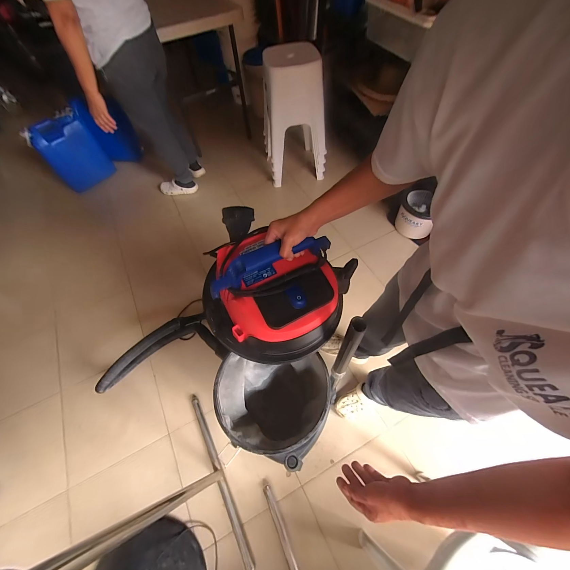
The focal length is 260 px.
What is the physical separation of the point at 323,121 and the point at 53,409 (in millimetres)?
1949

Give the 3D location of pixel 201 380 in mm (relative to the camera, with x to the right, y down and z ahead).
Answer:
(-375, 425, 1158)

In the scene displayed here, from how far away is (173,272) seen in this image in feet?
4.970

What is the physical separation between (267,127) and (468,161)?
174.8cm

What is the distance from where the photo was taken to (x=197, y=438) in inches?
40.88

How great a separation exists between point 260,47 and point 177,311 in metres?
2.152

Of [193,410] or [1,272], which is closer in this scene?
[193,410]

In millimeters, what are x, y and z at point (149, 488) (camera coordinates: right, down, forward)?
(-472, 712, 903)

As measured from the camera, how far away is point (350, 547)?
0.878 metres

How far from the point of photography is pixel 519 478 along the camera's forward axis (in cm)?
31.1

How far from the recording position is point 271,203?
176.0 cm

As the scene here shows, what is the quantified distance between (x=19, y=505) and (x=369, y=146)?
2.387m

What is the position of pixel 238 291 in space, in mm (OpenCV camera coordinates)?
(-86, 13, 485)

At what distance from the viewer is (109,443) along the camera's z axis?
42.75 inches

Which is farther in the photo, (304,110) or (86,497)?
(304,110)

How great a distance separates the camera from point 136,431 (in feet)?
3.623

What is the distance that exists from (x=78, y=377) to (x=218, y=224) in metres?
1.072

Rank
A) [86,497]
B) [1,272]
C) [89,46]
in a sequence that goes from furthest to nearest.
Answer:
[1,272] > [89,46] > [86,497]

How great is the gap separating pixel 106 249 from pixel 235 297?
1.429 m

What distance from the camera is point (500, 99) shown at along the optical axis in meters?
0.170

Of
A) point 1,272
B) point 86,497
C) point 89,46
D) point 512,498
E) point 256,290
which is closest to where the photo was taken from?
point 512,498

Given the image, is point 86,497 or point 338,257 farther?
point 338,257

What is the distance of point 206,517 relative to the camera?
3.072 feet
